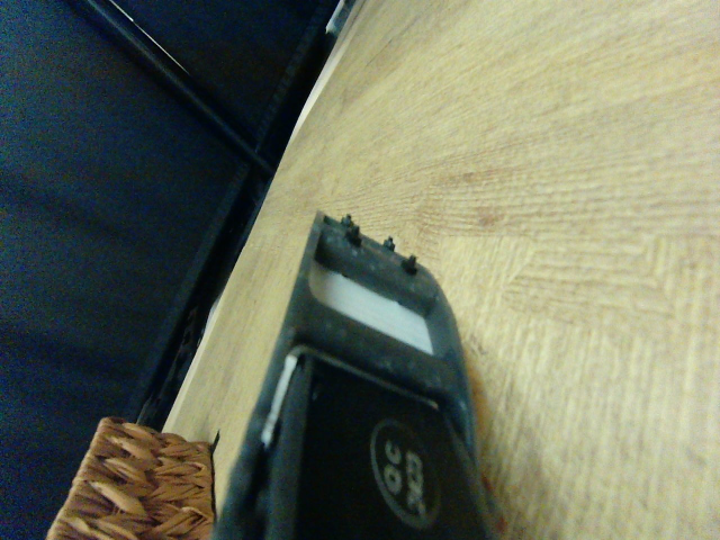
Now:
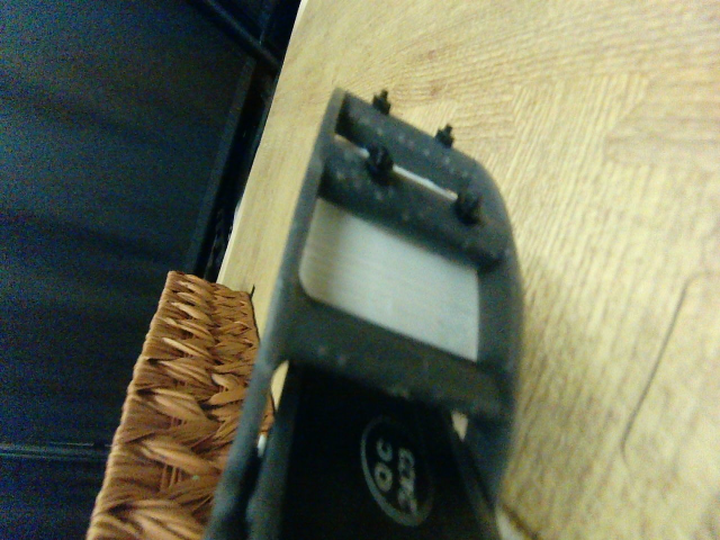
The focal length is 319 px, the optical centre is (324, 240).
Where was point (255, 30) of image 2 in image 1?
[252, 142]
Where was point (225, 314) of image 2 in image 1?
[173, 491]
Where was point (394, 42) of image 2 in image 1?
[410, 160]
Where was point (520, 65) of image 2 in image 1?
[641, 205]
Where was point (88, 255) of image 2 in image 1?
[25, 367]
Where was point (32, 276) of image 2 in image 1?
out of view
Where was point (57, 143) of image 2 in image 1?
[22, 237]
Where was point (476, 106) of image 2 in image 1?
[573, 253]
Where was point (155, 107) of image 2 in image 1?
[140, 205]
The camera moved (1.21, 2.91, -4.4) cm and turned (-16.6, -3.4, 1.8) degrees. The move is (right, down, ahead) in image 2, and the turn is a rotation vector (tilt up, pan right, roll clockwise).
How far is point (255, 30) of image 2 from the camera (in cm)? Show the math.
In image 1: (252, 142)
Lens distortion: small
Without the rotation = (252, 142) rotated by (16.6, 3.4, -1.8) degrees = (258, 32)
Disparity in x = 258 − 255 = 3 px, too small to triangulate
Depth ≈ 70.3 cm
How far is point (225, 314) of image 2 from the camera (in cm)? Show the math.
In image 1: (173, 491)
Lens distortion: small
Without the rotation = (173, 491) rotated by (16.6, 3.4, -1.8) degrees = (222, 366)
Disparity in y = 366 − 314 = 52 px
Pixels from centre = 366 − 240 = 126 px
Depth = (focal length × move down − pixels from centre × move ahead) / disparity = (319 × 2.91 − 126 × (-4.4)) / 52 = (928.29 − (-554.4)) / 52 = 1482.69 / 52 = 28.5 cm
